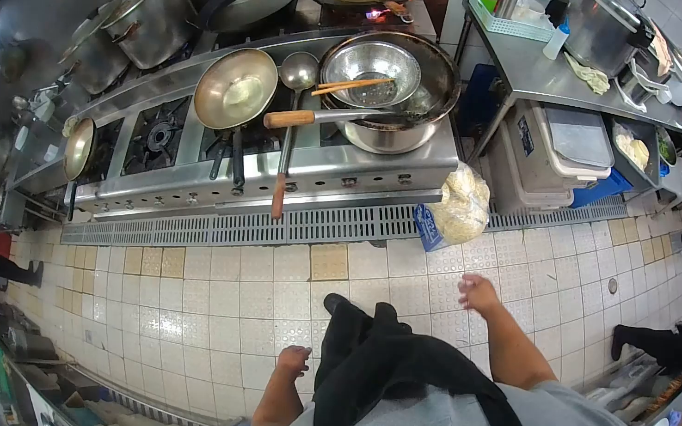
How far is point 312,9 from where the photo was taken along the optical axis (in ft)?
2.710

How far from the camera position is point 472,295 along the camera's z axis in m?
0.583

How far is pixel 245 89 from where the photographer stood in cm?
79.9

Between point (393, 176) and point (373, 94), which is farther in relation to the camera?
point (393, 176)

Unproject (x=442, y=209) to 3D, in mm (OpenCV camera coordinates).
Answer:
(382, -12, 1033)

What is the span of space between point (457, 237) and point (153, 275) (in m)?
1.752

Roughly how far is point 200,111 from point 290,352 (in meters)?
0.727

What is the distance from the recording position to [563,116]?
87.5 centimetres

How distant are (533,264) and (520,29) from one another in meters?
1.223

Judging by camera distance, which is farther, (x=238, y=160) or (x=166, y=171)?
(x=166, y=171)

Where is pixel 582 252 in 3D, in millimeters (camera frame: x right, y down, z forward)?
(1511, 255, 1298)

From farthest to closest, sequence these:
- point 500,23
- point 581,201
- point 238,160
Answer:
1. point 581,201
2. point 500,23
3. point 238,160

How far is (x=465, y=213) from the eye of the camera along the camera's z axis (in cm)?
98.7

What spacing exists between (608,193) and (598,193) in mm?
126

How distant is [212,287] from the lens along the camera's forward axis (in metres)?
1.469

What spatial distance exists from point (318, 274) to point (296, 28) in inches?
44.47

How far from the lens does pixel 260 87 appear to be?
31.71 inches

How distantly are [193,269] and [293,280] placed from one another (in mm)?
630

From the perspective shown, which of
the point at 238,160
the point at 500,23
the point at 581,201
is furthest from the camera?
the point at 581,201

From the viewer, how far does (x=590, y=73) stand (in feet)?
2.308

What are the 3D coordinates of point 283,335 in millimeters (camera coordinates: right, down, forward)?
(-306, 635, 1367)

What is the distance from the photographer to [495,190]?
1521 millimetres
